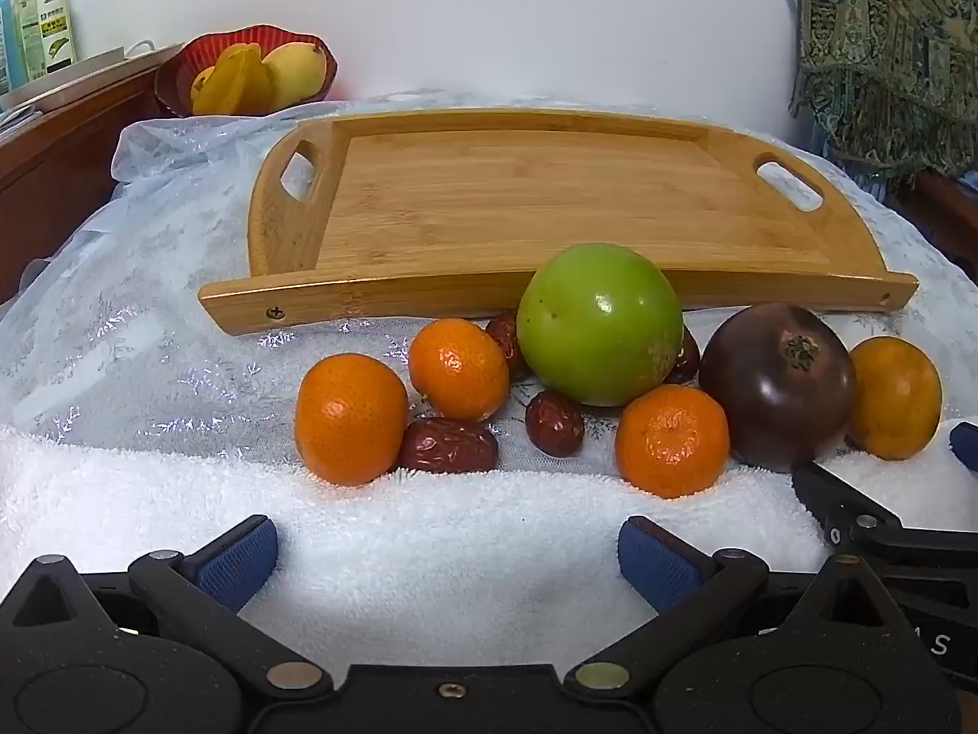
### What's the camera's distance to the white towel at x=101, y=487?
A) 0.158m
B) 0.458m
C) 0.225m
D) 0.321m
A)

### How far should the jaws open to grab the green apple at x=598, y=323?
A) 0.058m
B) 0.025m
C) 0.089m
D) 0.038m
A)

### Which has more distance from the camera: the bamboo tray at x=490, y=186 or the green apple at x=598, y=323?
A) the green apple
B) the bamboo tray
B)

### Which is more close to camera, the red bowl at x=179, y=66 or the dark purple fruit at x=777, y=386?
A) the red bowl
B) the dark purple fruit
B)

